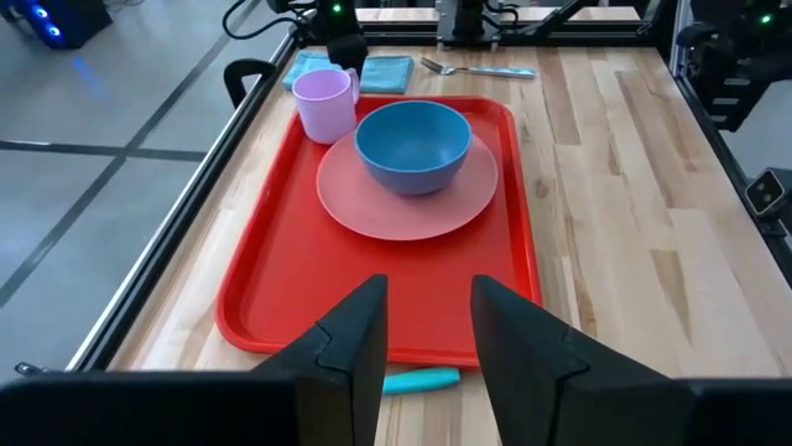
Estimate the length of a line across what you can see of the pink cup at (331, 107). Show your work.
Actual size ~ 10.3 cm
Opposite edges: (321, 69), (340, 136)
Size in the image = sqrt((340 - 321)**2 + (136 - 69)**2) = 70 px
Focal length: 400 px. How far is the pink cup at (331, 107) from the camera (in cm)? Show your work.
Depth = focal length * actual size / size in the image = 400 * 10.3 / 70 = 58.9 cm
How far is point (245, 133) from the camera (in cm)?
66.9
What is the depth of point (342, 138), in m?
0.621
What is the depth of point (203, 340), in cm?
43.4
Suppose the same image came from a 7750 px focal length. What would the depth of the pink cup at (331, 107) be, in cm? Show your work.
Depth = focal length * actual size / size in the image = 7750 * 10.3 / 70 = 1140.4 cm
